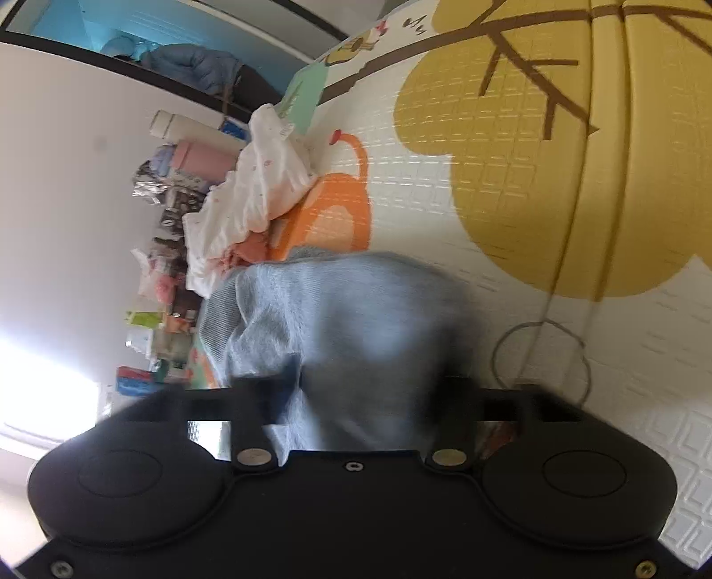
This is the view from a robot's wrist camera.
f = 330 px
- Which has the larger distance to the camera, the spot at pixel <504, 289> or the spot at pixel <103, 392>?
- The spot at pixel <103, 392>, I'd say.
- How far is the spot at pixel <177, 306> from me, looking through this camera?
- Looks like 63.0 centimeters.
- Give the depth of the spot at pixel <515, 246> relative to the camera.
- Roughly 16.2 centimeters from the viewpoint.
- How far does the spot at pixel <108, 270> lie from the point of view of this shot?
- The camera is 105.4 centimeters from the spot at pixel <108, 270>.
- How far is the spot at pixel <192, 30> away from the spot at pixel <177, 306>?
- roughly 159.1 centimeters
